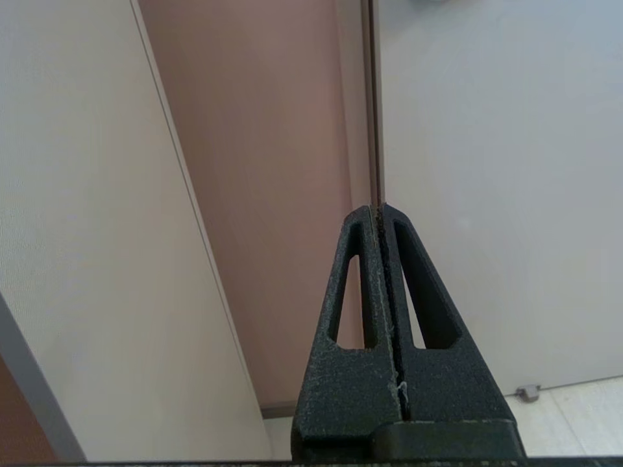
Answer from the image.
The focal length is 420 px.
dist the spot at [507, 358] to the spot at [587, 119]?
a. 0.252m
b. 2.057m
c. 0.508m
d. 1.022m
c.
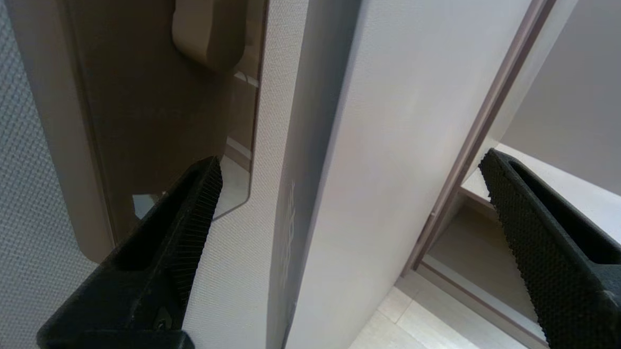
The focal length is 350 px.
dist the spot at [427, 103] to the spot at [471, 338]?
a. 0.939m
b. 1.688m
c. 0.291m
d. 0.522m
a.
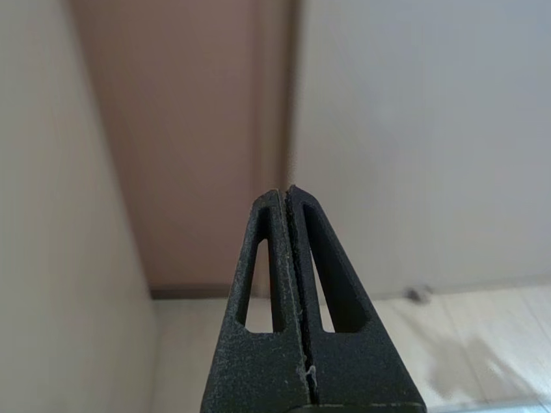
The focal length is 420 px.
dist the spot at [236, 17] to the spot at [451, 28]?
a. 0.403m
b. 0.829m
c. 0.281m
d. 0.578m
c.
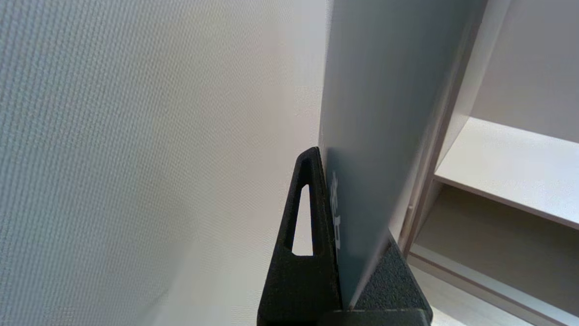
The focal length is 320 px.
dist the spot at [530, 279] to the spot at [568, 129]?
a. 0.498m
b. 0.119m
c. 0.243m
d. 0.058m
a.
